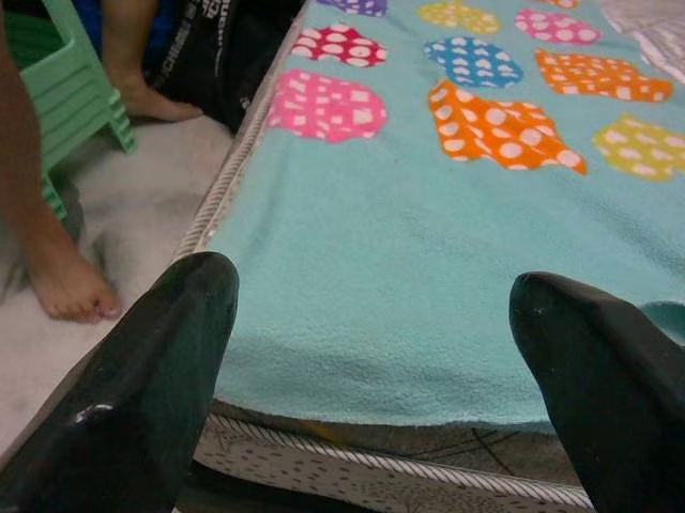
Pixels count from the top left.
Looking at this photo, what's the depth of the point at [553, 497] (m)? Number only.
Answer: 0.259
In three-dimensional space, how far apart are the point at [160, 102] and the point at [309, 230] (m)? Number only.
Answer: 0.887
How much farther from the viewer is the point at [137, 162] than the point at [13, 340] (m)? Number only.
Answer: 0.260
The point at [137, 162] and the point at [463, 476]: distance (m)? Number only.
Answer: 0.925
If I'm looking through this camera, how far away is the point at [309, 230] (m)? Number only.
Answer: 0.290
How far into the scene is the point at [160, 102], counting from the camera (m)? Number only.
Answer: 0.998
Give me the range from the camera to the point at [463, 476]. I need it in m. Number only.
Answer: 0.252
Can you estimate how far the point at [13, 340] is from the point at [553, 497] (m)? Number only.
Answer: 0.773
